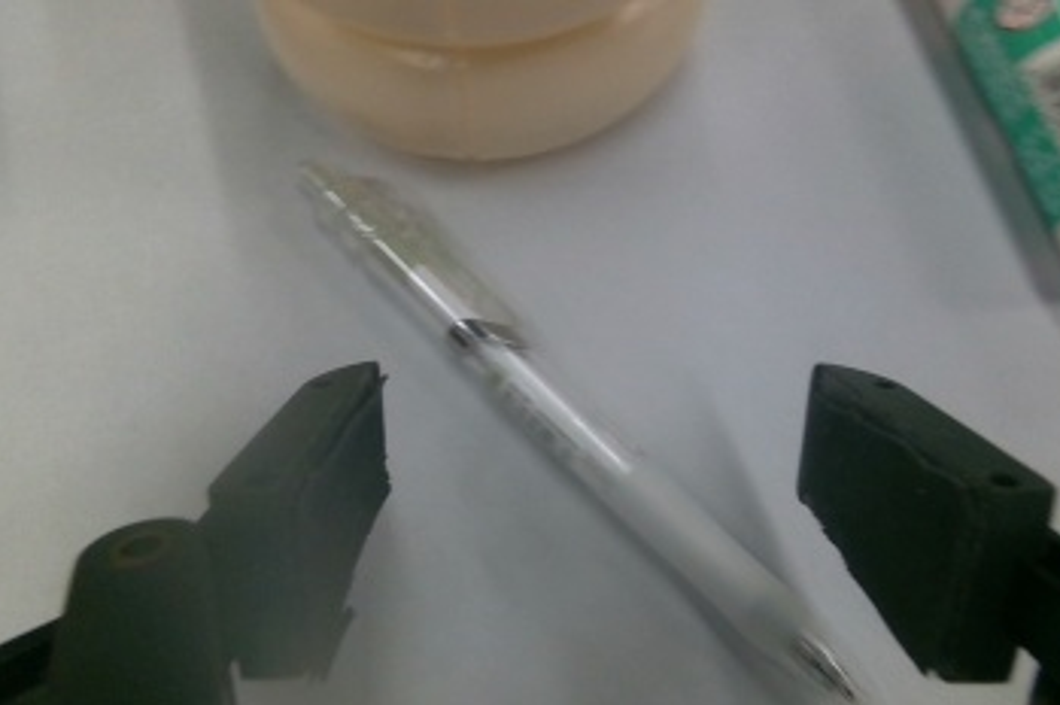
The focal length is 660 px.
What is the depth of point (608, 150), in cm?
15.3
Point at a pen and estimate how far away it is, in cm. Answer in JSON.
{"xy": [560, 442], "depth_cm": 12.9}
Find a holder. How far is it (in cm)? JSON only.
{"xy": [478, 77], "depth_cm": 12.5}
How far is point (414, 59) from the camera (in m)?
0.125
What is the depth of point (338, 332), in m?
0.138
